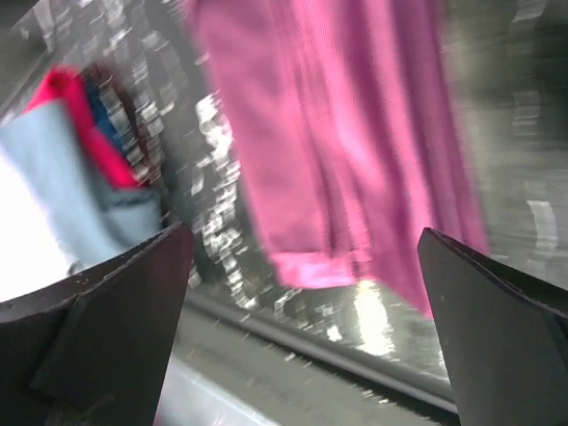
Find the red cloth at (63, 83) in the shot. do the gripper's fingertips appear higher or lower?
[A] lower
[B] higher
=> [A]
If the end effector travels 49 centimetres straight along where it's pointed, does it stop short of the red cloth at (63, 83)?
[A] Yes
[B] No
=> [B]
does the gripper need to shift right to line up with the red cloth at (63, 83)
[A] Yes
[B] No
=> [B]
